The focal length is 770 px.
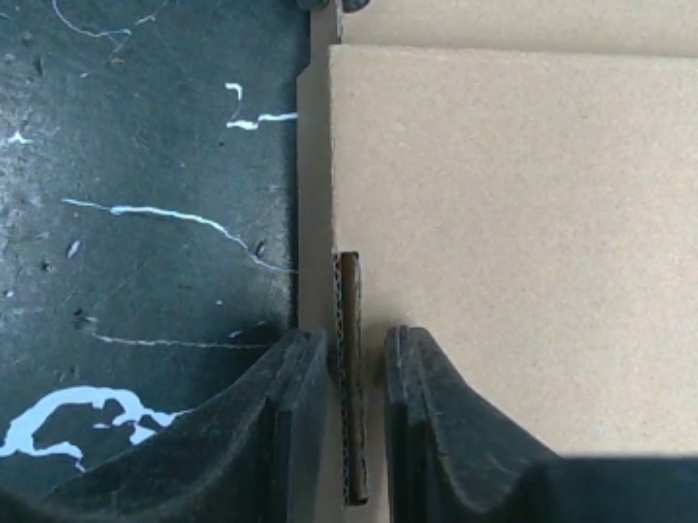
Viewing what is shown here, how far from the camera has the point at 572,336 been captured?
0.156m

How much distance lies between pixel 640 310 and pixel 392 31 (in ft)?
0.279

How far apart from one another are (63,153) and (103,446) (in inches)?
2.52

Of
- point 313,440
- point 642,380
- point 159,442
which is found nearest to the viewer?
point 159,442

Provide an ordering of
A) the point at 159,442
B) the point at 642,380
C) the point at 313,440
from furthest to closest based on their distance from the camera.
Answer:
the point at 642,380
the point at 313,440
the point at 159,442

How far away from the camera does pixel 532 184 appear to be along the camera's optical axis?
0.154 meters

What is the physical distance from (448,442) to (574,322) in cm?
7.8

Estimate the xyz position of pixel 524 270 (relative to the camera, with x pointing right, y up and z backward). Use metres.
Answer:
(0.036, -0.002, -0.154)

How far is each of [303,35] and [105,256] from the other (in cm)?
6.7

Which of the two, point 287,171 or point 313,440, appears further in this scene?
point 287,171

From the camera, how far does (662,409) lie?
160 mm

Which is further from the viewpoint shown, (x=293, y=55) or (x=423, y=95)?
(x=293, y=55)

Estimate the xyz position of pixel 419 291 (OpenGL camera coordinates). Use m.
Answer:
(0.014, -0.006, -0.150)

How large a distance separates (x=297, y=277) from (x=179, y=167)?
36 millimetres

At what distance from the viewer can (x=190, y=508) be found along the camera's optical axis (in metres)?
0.064

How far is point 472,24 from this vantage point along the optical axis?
7.19 inches

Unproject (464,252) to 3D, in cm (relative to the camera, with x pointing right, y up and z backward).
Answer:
(2.3, 0.2, -15.2)

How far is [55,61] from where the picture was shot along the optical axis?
0.544 feet

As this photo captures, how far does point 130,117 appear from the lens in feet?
0.555

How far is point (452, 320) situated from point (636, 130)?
57mm

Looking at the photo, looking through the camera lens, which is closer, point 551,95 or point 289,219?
point 551,95

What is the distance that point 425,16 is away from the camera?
7.11 inches

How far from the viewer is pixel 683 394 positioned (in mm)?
161
